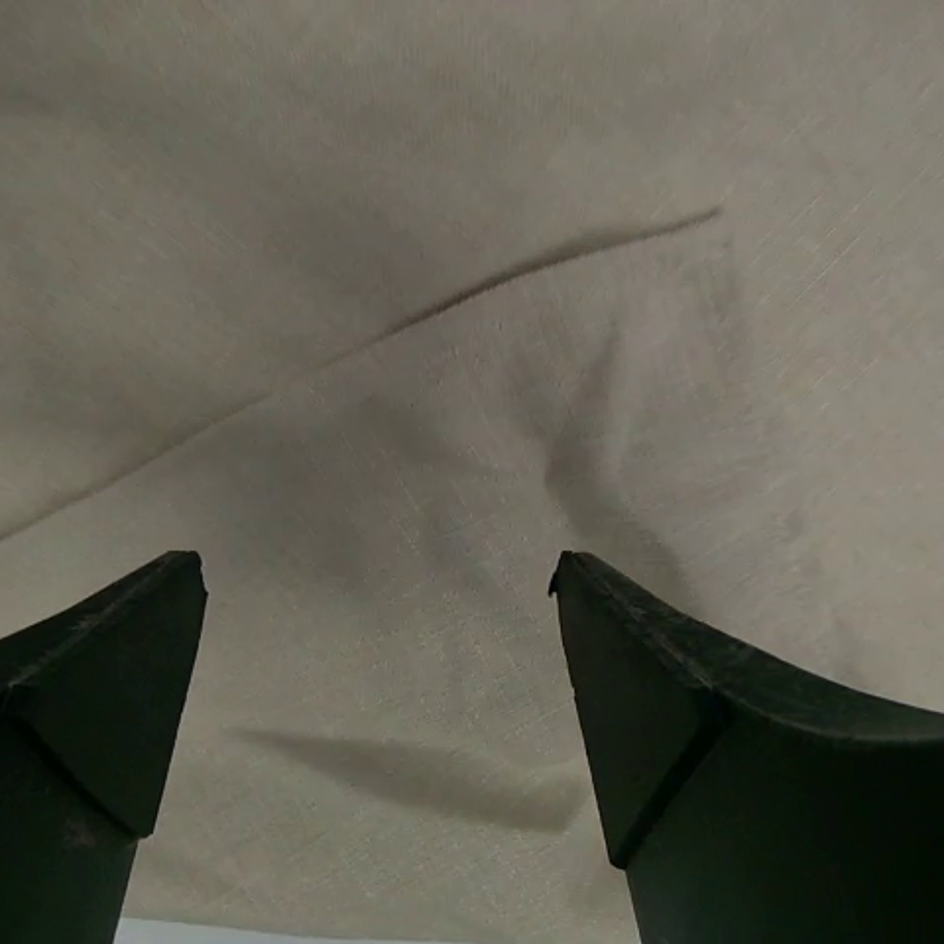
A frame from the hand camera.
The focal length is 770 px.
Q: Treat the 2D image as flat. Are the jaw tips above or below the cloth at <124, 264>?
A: The jaw tips appear below the cloth at <124, 264> in the 2D image.
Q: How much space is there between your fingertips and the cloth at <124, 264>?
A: Estimated at 8.5 cm.
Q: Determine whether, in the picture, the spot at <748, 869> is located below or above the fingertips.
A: The spot at <748, 869> appears below the fingertips in the picture.
